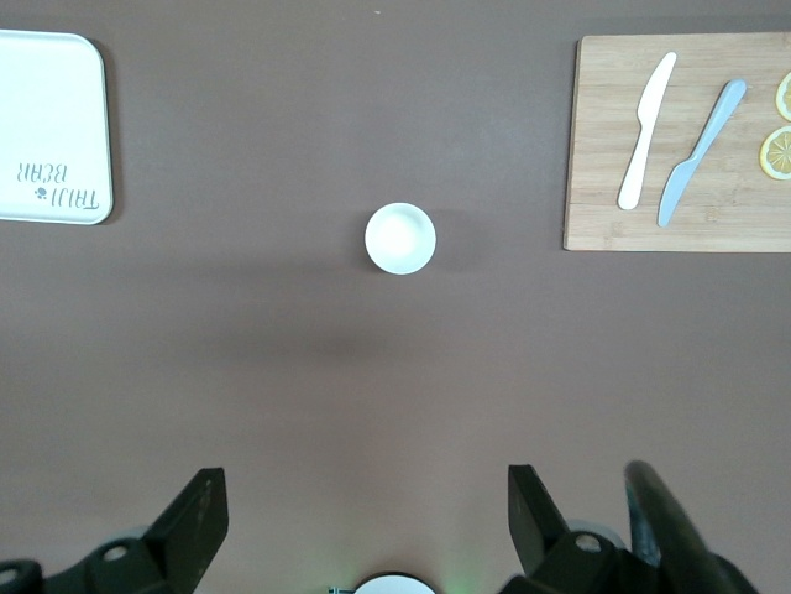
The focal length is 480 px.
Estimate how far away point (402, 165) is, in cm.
57.8
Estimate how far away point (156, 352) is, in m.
0.641
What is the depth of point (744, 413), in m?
0.624
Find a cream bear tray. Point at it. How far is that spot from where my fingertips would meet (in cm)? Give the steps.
Where the fingertips would meet: at (366, 473), depth: about 16.4 cm
Cream bear tray: at (51, 123), depth: about 58.2 cm
Forward = object depth - fingertip depth = 58.2 - 16.4 = 41.8 cm
Right of the fingertips: about -41.6 cm
Down from the fingertips: about -27.6 cm
Total distance = sqrt(forward^2 + right^2 + down^2) = sqrt(41.8^2 + (-41.6)^2 + (-27.6)^2) = 65.1 cm
